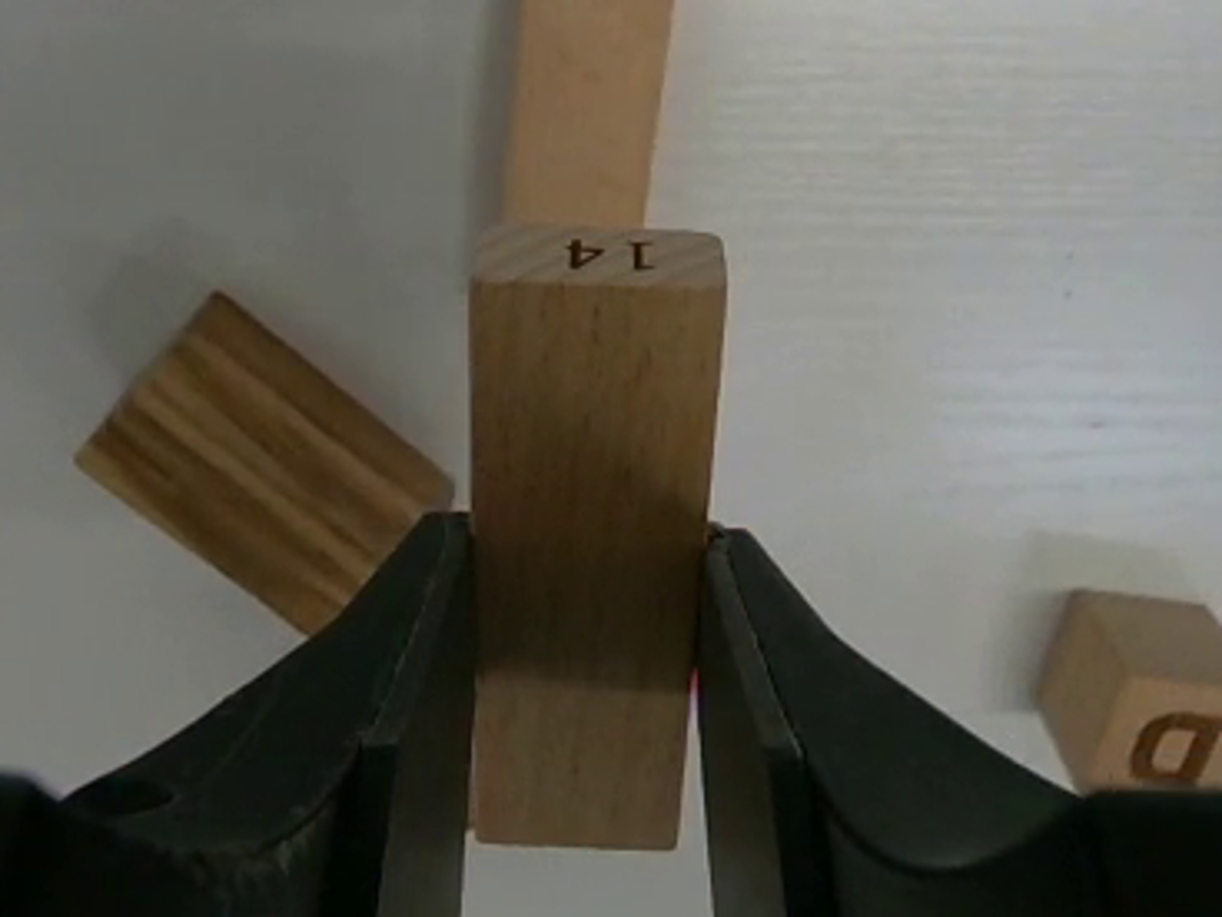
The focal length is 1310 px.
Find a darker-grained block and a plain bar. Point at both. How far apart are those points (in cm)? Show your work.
Darker-grained block: pixel (254, 463), depth ≈ 22.1 cm
Plain bar: pixel (596, 48), depth ≈ 21.0 cm
Gap in the image plane ≈ 8.9 cm
Depth gap = 22.1 − 21.0 = 1.1 cm
Total distance = √(gap in the image plane² + depth gap²) = √(8.9² + 1.1²) = 9.0 cm
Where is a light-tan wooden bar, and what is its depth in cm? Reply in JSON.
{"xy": [589, 539], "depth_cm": 13.1}
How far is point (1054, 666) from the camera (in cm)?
27.0
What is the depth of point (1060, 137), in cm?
22.9
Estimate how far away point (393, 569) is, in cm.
11.8
